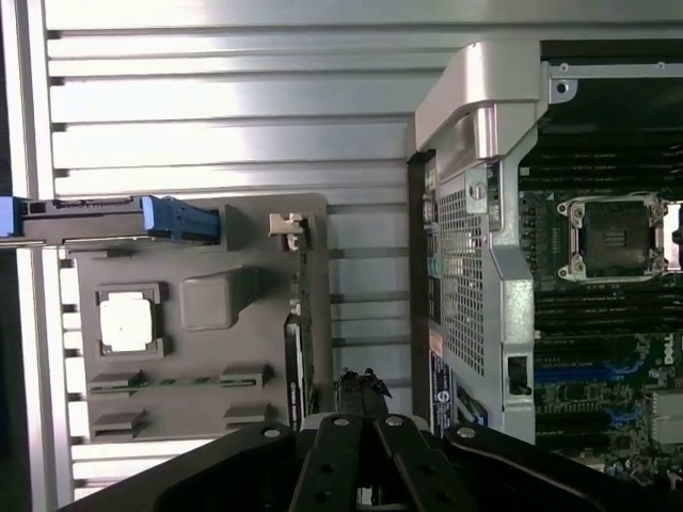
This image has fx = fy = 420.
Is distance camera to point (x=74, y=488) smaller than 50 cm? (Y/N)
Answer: Y
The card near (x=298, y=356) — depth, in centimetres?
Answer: 29.8 cm
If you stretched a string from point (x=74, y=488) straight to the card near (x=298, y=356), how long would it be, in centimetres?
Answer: 27.0 cm
